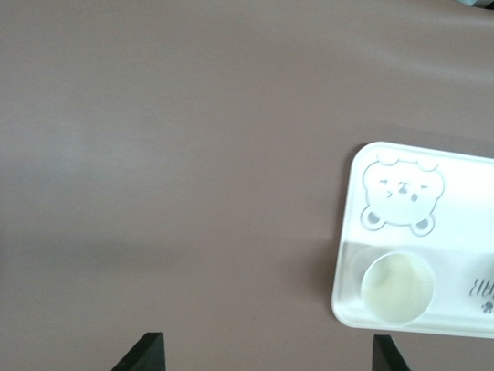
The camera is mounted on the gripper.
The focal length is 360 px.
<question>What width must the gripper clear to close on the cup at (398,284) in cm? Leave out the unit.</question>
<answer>8.0</answer>
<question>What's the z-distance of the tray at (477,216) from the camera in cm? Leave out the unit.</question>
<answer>43.4</answer>
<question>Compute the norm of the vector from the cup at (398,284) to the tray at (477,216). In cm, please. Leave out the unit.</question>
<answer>13.3</answer>
